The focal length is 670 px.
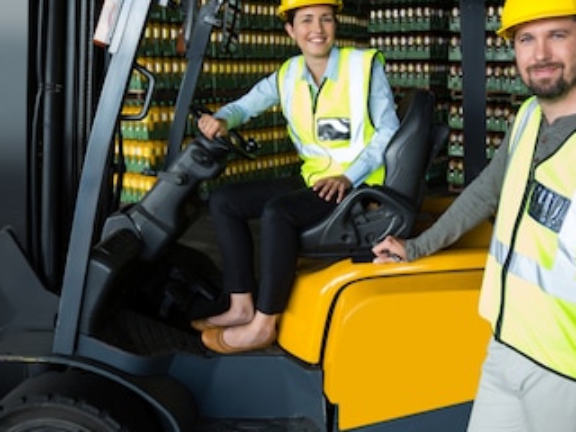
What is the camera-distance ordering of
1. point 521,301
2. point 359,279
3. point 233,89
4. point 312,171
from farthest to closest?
point 233,89
point 312,171
point 359,279
point 521,301

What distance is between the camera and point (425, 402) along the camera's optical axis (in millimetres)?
2624

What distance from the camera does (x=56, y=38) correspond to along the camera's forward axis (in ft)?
9.54

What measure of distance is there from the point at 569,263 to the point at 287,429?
60.5 inches

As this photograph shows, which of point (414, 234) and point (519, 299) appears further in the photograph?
point (414, 234)

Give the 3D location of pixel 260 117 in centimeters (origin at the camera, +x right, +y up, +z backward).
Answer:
(-44, 159, -1084)

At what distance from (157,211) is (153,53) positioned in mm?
6201

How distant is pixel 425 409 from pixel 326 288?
60 cm

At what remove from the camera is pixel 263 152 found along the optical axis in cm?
1082

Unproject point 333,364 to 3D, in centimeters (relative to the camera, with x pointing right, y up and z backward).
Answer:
(18, -59, -269)

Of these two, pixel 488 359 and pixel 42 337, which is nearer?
pixel 488 359

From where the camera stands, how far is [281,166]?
11263 mm

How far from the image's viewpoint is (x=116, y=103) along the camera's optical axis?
101 inches

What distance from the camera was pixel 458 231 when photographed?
254cm

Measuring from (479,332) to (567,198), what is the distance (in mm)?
972

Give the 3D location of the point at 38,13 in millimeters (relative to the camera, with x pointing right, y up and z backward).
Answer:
(-1048, 855, -2861)

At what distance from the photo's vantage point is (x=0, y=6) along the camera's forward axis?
2.75 m

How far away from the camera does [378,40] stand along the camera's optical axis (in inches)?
463

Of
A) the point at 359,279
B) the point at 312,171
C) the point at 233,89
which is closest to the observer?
the point at 359,279

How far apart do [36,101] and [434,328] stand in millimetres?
1895

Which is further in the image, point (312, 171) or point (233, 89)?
point (233, 89)

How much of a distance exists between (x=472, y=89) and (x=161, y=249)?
1.84 m

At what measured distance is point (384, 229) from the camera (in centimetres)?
293
